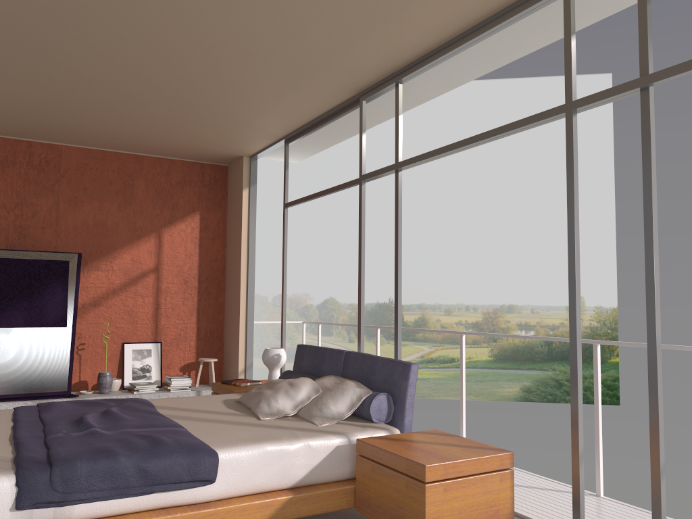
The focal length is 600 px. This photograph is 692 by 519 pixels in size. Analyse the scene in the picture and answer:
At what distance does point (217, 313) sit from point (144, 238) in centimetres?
132

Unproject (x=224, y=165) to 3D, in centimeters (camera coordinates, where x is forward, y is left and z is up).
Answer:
(801, 163, 125)

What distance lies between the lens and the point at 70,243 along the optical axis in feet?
23.0

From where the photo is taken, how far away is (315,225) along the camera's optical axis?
2477cm

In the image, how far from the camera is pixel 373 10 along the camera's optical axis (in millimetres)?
3785

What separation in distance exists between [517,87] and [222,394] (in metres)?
22.0

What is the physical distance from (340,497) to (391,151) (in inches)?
867

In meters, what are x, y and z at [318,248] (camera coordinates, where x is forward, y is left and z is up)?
(24.67, 1.13, 0.46)

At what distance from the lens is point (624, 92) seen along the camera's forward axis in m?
2.99

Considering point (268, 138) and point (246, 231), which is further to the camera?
point (246, 231)

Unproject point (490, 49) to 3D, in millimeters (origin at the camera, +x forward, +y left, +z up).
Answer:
(4352, -1053, 1524)

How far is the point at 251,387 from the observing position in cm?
530

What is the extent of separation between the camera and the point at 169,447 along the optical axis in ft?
9.69

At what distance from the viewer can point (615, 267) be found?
22.7 metres

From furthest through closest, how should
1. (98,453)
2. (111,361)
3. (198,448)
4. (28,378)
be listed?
1. (111,361)
2. (28,378)
3. (198,448)
4. (98,453)

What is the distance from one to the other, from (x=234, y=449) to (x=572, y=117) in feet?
8.28

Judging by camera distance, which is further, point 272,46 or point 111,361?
point 111,361

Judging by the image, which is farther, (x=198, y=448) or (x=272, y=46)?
(x=272, y=46)

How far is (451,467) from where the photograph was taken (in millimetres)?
2843

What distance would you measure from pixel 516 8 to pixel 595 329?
21.1m

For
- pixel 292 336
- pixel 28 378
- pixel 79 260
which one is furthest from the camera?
pixel 292 336

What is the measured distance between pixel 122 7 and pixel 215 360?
4.65 metres

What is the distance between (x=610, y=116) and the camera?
23113 millimetres
